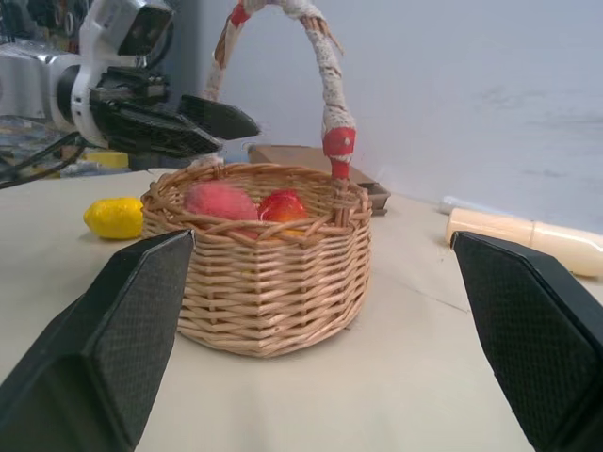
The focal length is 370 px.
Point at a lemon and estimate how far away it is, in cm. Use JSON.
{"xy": [114, 217], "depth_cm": 43.5}
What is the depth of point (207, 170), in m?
0.40
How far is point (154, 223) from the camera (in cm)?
27.3
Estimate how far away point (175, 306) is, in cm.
8.6
